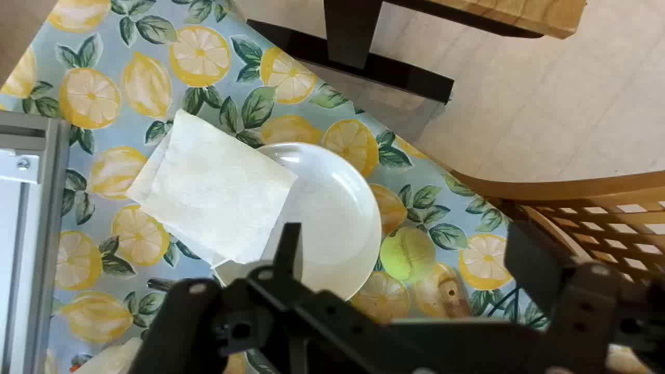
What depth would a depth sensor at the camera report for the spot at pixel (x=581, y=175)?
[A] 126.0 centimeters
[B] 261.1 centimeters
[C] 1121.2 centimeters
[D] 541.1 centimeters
A
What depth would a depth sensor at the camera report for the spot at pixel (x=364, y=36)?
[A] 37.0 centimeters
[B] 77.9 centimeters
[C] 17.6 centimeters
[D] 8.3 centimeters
B
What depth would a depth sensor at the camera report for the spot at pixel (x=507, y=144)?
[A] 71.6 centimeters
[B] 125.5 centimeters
B
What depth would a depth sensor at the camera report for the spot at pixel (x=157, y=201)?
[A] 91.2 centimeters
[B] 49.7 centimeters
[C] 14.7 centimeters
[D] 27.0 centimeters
B
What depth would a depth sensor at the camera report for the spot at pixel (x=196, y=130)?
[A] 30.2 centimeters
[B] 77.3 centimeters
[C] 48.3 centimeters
C
